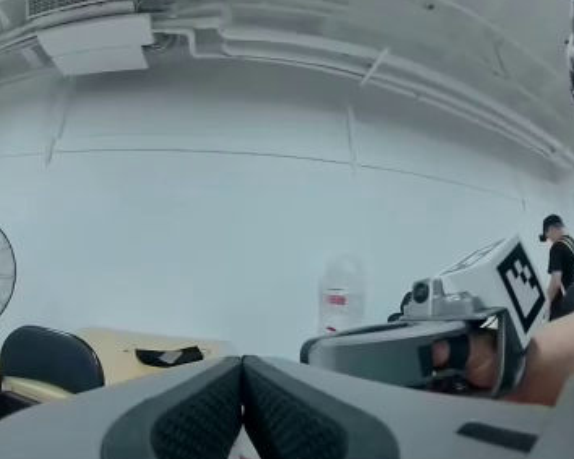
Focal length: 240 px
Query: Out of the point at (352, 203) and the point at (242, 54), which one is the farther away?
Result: the point at (352, 203)
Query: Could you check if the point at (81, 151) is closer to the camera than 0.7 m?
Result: no
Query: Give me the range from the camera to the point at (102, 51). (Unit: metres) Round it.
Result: approximately 1.4 m
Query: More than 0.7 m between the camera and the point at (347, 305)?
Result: yes
